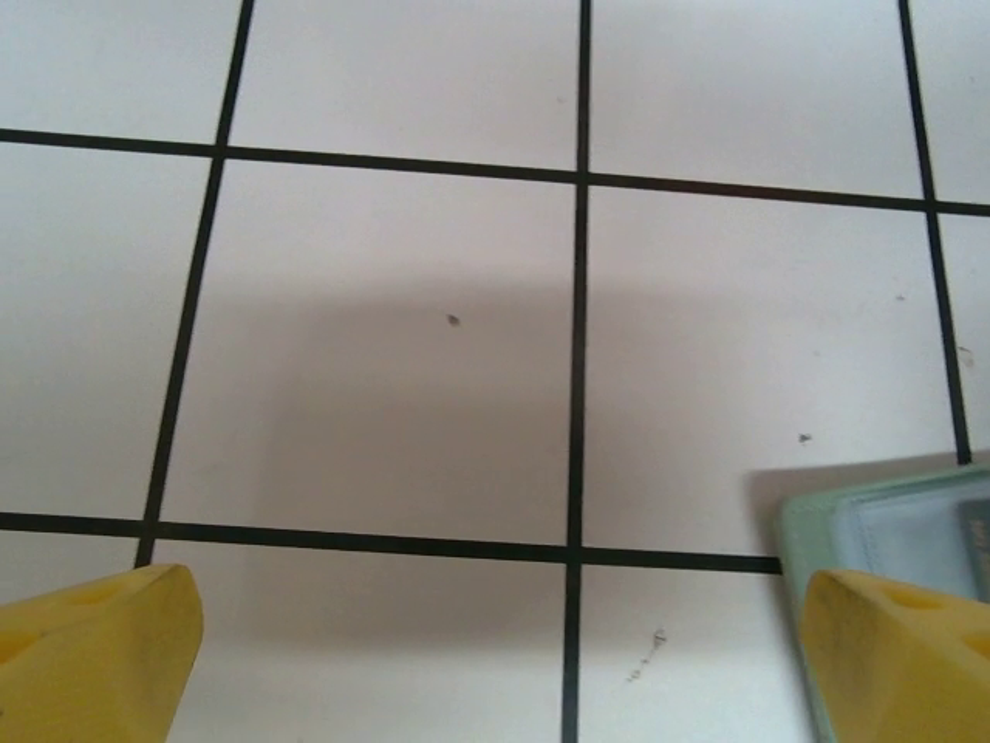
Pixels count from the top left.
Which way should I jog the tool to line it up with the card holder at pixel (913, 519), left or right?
right
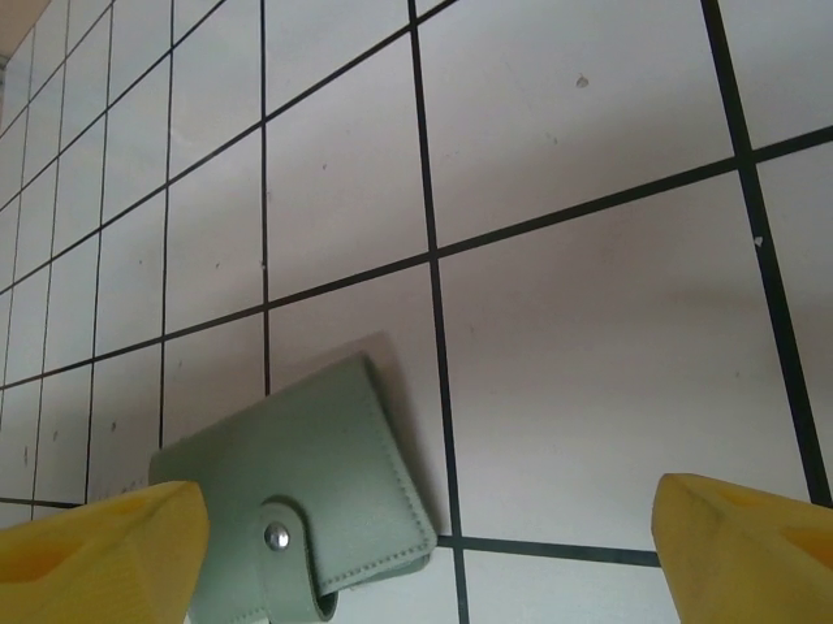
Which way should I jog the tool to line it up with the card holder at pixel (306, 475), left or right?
left
